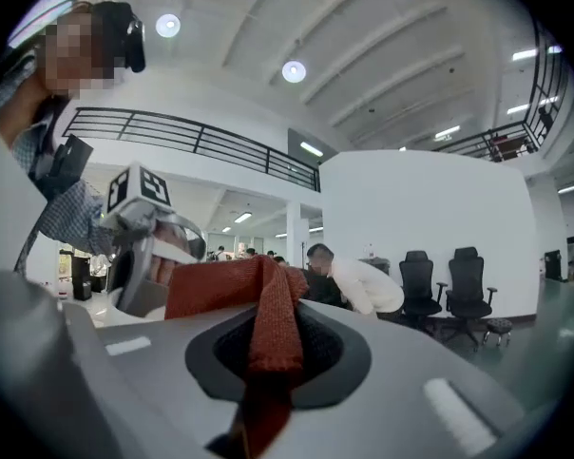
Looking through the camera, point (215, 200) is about 9.6 feet away.
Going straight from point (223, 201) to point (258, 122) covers 7.1 feet.
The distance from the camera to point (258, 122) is 9.8 feet.
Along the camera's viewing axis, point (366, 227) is 7.9 feet out.
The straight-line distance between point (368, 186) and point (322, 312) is 9.8 feet.
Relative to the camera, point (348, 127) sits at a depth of 13.5 feet.
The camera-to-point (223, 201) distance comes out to 10.7 feet.
